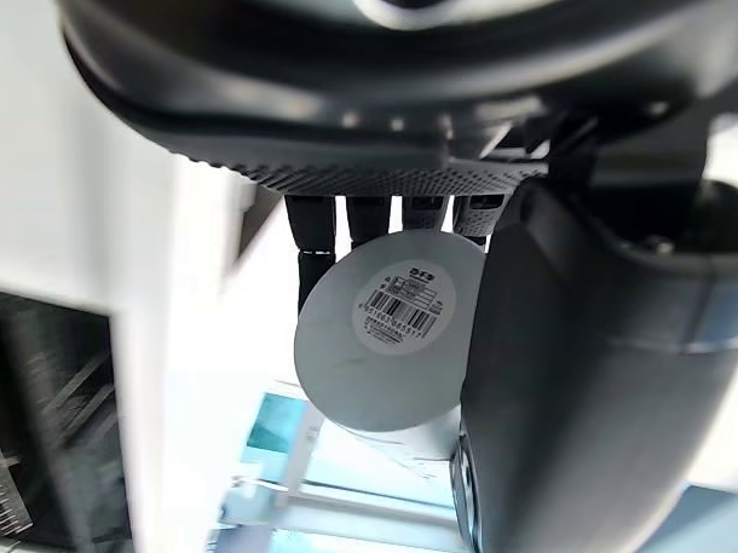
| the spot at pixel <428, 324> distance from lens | 3.6 inches |
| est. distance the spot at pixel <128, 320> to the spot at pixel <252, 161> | 11.0 inches |
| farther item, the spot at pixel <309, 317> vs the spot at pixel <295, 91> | The spot at pixel <309, 317> |
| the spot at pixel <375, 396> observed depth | 3.4 inches |
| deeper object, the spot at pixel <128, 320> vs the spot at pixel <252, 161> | The spot at pixel <128, 320> |
